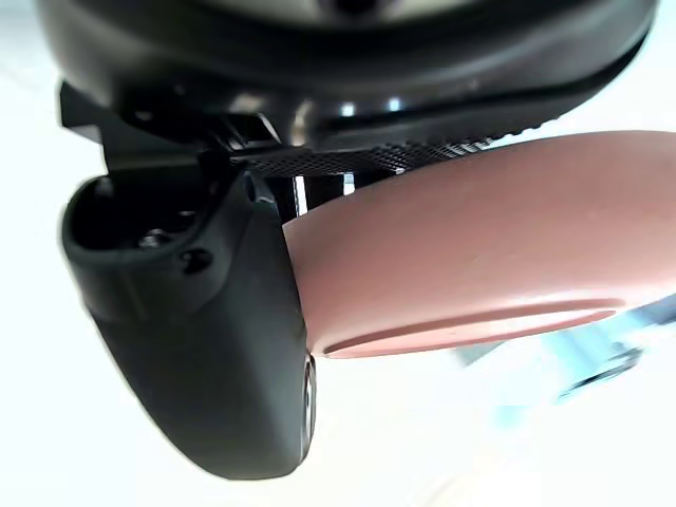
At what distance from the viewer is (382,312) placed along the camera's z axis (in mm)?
80

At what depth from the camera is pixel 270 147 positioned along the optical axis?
63mm

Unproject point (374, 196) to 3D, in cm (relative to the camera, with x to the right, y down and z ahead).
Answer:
(0.8, -1.6, 8.4)

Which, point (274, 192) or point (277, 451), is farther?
point (274, 192)

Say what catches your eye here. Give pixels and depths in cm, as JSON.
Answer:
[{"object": "cup", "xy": [475, 244], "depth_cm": 7.5}]

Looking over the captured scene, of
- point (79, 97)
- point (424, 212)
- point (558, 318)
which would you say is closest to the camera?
point (79, 97)

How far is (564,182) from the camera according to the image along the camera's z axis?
7.4 cm

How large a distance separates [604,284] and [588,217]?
0.68 inches

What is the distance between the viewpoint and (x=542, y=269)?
73 millimetres

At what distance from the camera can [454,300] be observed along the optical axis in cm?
7.6

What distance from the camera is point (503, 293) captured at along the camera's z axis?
0.07m

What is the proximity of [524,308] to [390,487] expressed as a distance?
57.7 cm

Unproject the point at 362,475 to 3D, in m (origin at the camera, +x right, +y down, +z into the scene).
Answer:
(0.028, 0.353, 0.517)

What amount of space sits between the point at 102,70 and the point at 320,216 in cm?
5.2

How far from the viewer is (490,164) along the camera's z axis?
0.08m

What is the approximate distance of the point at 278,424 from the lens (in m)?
0.07

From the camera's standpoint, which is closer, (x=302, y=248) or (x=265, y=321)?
(x=265, y=321)

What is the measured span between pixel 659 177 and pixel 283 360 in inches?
3.76
